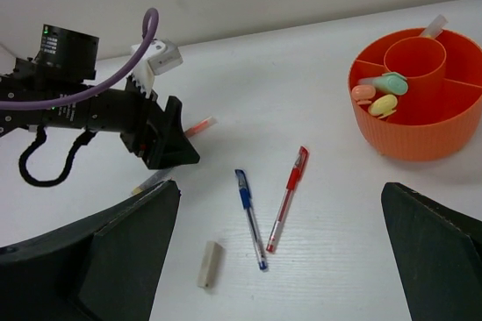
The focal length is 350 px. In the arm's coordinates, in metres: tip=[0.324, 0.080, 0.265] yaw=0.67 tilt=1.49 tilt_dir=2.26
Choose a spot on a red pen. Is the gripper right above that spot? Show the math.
Red pen: pixel (295, 176)
Where the gripper would land: (359, 306)
Gap right in the image ≈ -0.062 m
Gap up in the image ≈ 0.162 m
Image right, in the arm's axes = (cos(yaw), sin(yaw)) = (cos(0.67), sin(0.67)) = (0.784, 0.621)
Image up, in the arm's axes = (-sin(yaw), cos(yaw)) = (-0.621, 0.784)
Move = gap right · image right + gap up · image up = -0.062 · (0.784, 0.621) + 0.162 · (-0.621, 0.784) = (-0.149, 0.089) m
New position = tip + move = (0.324, 0.080) + (-0.149, 0.089) = (0.175, 0.169) m
Length of the move = √((-0.149)² + 0.089²) = 0.174 m
Lined up (within 0.02 m)? 0.174 ≥ 0.02, so no
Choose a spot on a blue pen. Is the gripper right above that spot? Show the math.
Blue pen: pixel (242, 181)
Where the gripper would land: (359, 306)
Gap right in the image ≈ -0.137 m
Gap up in the image ≈ 0.166 m
Image right, in the arm's axes = (cos(yaw), sin(yaw)) = (cos(0.67), sin(0.67)) = (0.784, 0.621)
Image up, in the arm's axes = (-sin(yaw), cos(yaw)) = (-0.621, 0.784)
Move = gap right · image right + gap up · image up = -0.137 · (0.784, 0.621) + 0.166 · (-0.621, 0.784) = (-0.210, 0.045) m
New position = tip + move = (0.324, 0.080) + (-0.210, 0.045) = (0.114, 0.125) m
Length of the move = √((-0.210)² + 0.045²) = 0.215 m
Lined up (within 0.02 m)? 0.215 ≥ 0.02, so no
